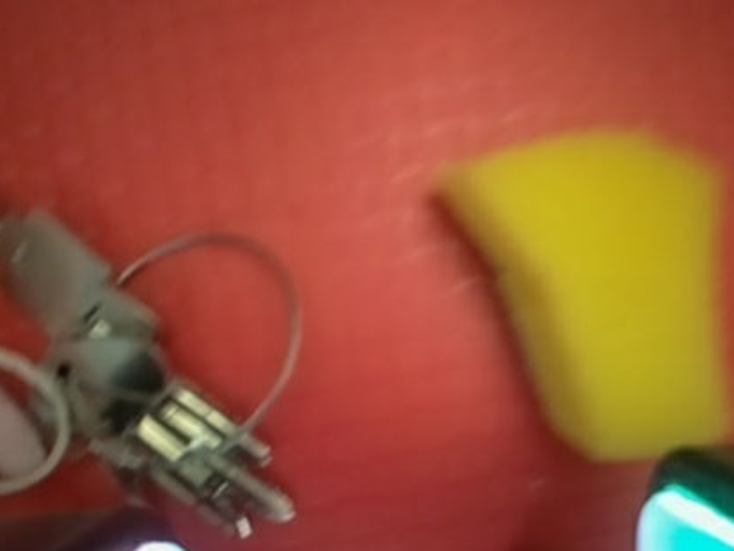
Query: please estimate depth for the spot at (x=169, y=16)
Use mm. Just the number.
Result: 139
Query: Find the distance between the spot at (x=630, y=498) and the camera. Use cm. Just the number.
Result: 12.2
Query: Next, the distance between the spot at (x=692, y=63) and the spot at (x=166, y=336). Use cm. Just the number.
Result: 13.4
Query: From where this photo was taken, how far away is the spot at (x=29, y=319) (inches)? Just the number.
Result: 5.2
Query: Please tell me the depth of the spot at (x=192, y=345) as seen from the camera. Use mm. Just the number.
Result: 132
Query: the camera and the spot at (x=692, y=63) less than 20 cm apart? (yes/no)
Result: yes
